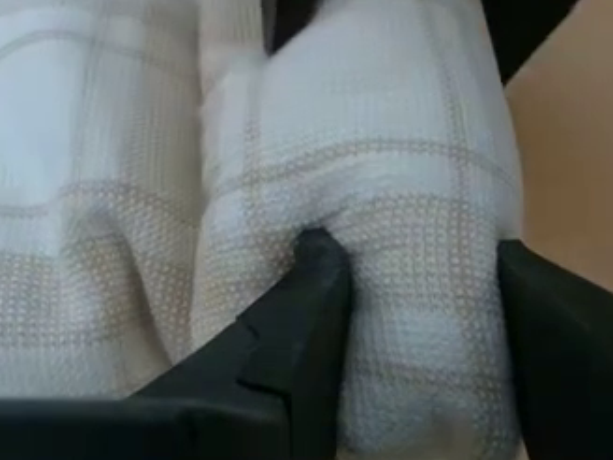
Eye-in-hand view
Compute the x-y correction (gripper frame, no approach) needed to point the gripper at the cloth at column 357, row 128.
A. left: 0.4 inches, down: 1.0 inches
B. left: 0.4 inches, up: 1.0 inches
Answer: B. left: 0.4 inches, up: 1.0 inches
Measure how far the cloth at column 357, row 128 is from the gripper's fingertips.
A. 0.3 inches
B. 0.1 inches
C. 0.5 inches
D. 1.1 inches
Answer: D. 1.1 inches
